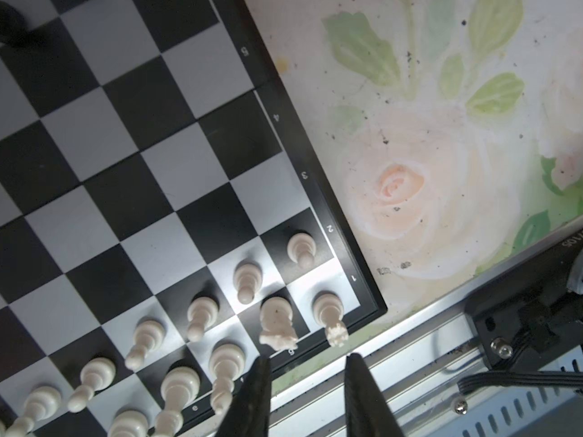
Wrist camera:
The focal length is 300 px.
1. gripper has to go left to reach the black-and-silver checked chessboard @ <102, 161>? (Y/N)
Y
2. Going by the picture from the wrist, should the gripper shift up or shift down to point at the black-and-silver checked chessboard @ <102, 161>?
up
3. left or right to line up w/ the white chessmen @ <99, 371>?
left
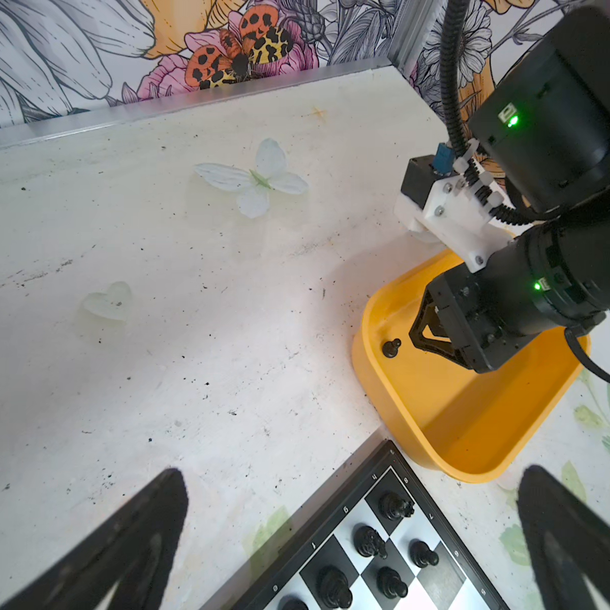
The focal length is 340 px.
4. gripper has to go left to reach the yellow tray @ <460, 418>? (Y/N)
N
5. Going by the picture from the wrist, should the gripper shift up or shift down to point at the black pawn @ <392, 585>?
down
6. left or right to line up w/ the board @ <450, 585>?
right
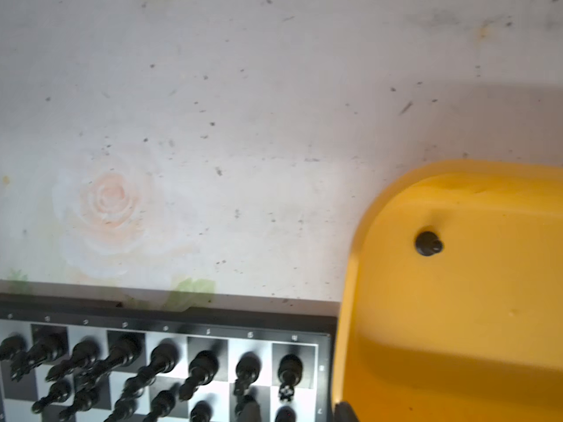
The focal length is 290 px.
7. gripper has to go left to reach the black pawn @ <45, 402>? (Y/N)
Y
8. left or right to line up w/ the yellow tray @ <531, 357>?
right
